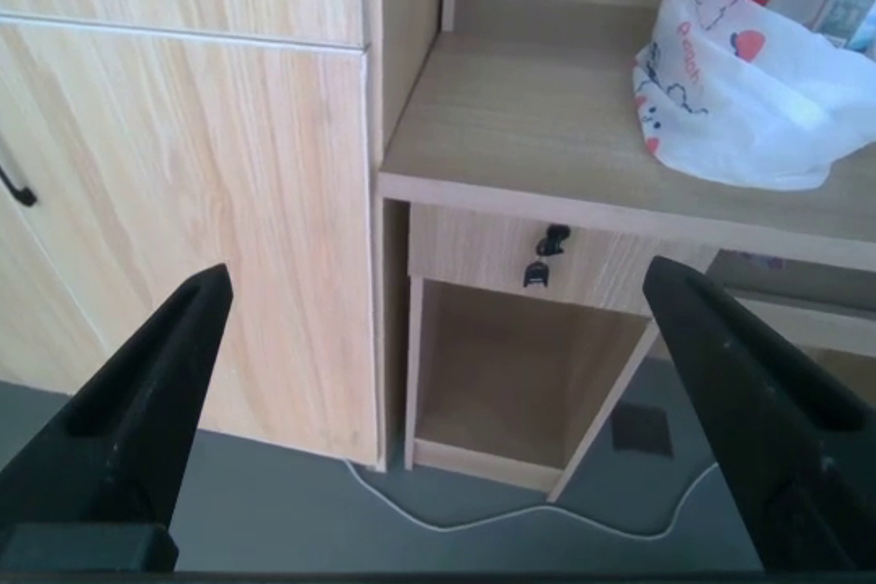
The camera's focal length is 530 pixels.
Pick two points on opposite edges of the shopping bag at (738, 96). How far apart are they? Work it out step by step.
Physical size ~ 22.3 cm
Endpoints: (639, 50), (855, 151)
Apparent size = sqrt((855 - 639)**2 + (151 - 50)**2) = 238 px
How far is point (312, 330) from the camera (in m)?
0.684
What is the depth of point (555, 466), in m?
0.904
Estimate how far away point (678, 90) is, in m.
0.488
